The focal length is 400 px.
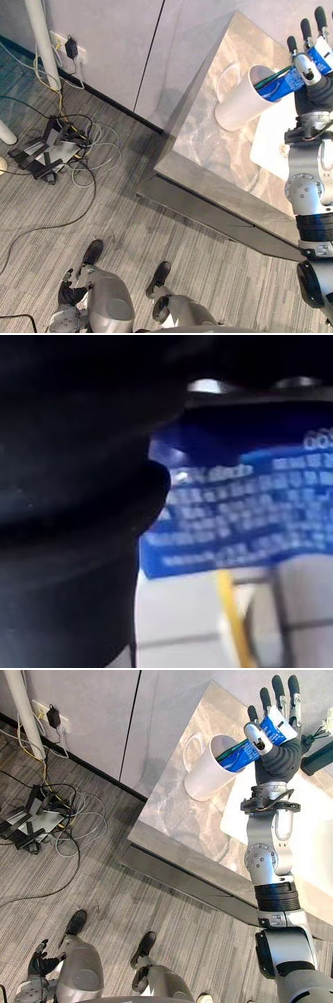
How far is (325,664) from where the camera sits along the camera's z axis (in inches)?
19.82

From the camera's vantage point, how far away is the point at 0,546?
57 millimetres

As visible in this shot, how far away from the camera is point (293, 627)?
0.494m

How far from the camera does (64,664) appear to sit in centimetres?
6.7

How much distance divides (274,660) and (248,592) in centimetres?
8.7

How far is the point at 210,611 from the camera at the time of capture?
1.708 ft

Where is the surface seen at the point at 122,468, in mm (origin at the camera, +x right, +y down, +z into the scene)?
(-6, -5, 61)

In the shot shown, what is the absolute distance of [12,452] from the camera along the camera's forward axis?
0.167 ft

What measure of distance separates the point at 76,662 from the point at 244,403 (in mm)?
64

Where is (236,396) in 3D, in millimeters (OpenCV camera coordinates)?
(16, -23, 92)

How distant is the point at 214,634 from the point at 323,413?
1.609 ft

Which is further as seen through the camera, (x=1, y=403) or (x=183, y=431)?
(x=183, y=431)

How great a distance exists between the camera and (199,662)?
1.835 feet

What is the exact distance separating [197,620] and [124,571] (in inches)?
19.33

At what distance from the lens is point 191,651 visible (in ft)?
1.824

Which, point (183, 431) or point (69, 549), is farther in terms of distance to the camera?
point (183, 431)

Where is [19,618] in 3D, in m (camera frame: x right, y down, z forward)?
(-0.022, 0.018, 0.062)

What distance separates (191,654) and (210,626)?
61mm

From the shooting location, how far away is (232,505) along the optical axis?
0.347 feet

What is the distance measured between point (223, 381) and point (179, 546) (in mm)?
48

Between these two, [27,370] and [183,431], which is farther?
[183,431]
